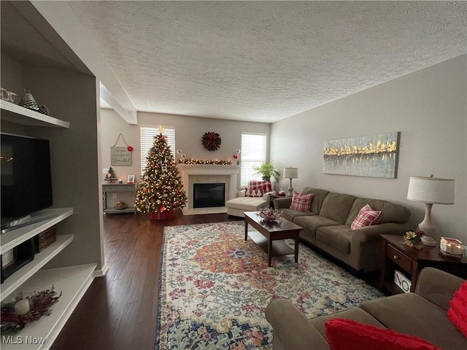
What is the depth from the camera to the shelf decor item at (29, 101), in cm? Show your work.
Edges: (19, 102), (39, 109)
True size parallel to the image plane: about 17.5 cm
Size in pixels = sqrt((39 - 19)^2 + (109 - 102)^2) = 21 px
Focal length: about 190 px
Depth = focal length * true size / size in pixels = 190 * 17.5 / 21 = 158.3 cm
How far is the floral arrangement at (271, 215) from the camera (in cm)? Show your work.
Edges: (257, 214), (282, 216)
True size parallel to the image plane: about 39.3 cm
Size in pixels = sqrt((282 - 257)^2 + (216 - 214)^2) = 25 px
Depth = focal length * true size / size in pixels = 190 * 39.3 / 25 = 298.7 cm
